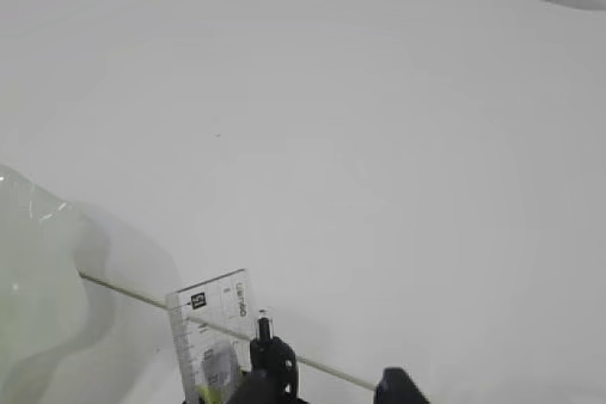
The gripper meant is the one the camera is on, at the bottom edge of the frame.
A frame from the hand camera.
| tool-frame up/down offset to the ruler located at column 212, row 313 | down by 0.021 metres |
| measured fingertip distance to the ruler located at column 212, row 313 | 0.081 metres |
